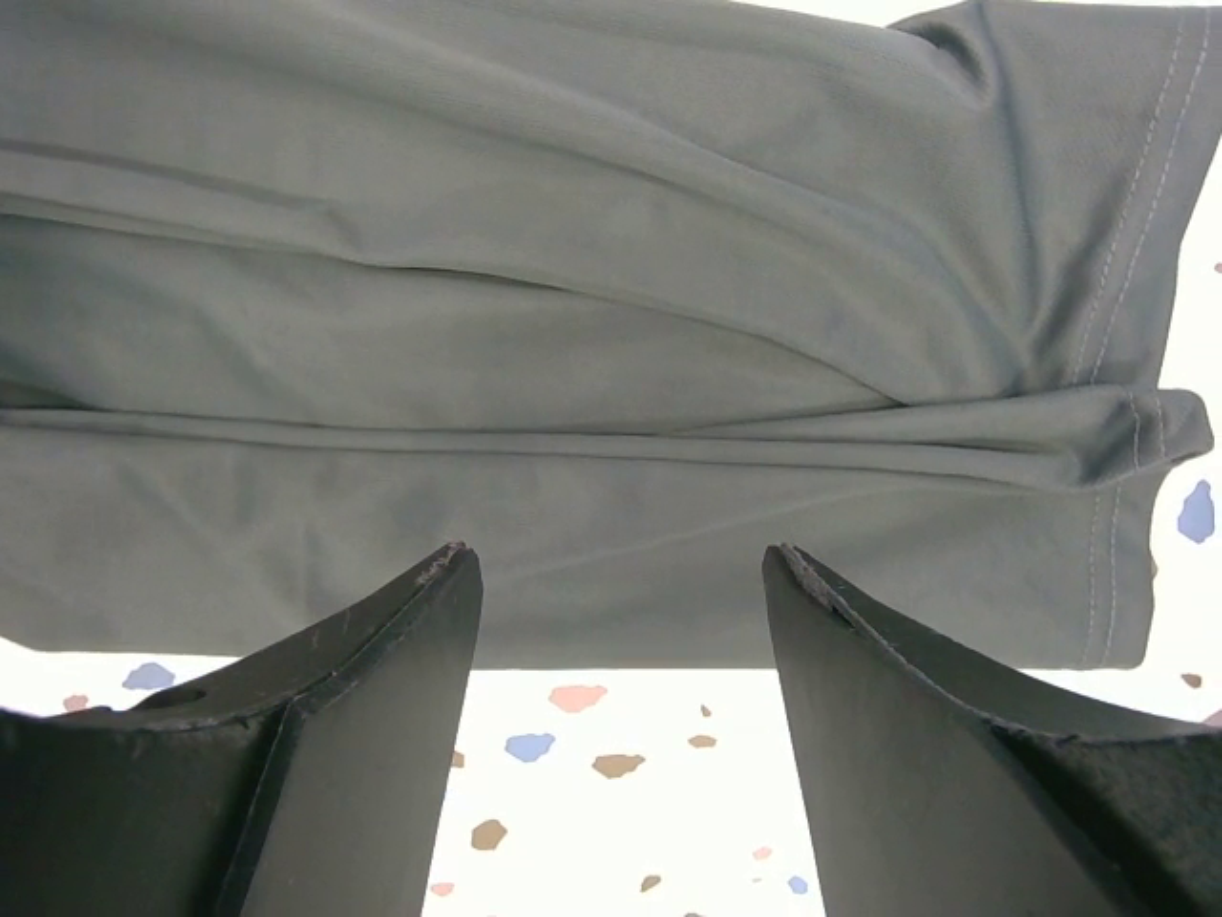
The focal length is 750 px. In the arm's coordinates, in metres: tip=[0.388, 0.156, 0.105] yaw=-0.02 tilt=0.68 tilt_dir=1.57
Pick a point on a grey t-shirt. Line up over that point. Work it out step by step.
Grey t-shirt: at (617, 295)
Going straight down, the gripper lands at: (625, 469)
Error right in the picture ≈ -0.002 m
Error up in the picture ≈ 0.054 m
Picture right, in the arm's axes = (cos(yaw), sin(yaw)) = (cos(-0.02), sin(-0.02)) = (1.000, -0.020)
Picture up, in the arm's axes = (-sin(yaw), cos(yaw)) = (0.020, 1.000)
Move = error right * picture right + error up * picture up = -0.002 * (1.000, -0.020) + 0.054 * (0.020, 1.000) = (-0.001, 0.054) m
New position = tip + move = (0.388, 0.156) + (-0.001, 0.054) = (0.387, 0.210) m
Length of the move = sqrt((-0.001)^2 + 0.054^2) = 0.054 m
Lined up to begin with (within 0.02 m)? 0.054 >= 0.02, so no
